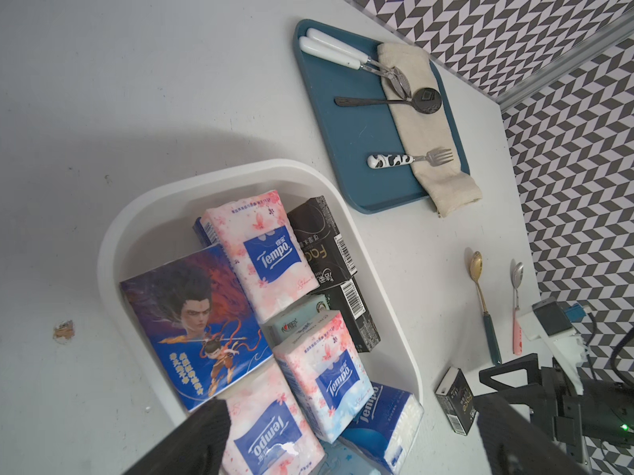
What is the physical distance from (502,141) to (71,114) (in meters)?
0.738

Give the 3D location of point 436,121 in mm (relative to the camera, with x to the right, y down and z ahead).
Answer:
(192, -174, 422)

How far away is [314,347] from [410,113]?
351 millimetres

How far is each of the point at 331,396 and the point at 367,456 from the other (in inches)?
2.16

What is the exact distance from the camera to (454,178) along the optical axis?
40.2 cm

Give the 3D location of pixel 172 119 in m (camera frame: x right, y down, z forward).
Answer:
(-0.114, -0.088, 0.225)

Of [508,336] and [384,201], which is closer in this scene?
[384,201]

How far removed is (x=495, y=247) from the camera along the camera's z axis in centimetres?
49.3

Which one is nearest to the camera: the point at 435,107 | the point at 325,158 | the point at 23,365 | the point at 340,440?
the point at 23,365

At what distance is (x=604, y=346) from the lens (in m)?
0.537

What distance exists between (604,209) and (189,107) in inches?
30.97

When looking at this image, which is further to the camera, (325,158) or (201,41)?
(325,158)

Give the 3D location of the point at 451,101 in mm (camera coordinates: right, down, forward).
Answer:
(256, -241, 498)

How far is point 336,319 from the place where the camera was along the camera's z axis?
0.199 meters

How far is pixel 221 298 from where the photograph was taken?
163 mm

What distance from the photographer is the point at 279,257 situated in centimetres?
18.6

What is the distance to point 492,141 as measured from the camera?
57.1cm

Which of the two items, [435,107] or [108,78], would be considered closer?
[108,78]

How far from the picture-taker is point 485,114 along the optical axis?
576mm

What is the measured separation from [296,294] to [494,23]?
0.611 m

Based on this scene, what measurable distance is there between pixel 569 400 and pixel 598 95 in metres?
0.635

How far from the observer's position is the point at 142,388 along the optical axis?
0.592 feet

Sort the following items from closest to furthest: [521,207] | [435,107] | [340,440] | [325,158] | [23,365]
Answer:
1. [23,365]
2. [340,440]
3. [325,158]
4. [435,107]
5. [521,207]
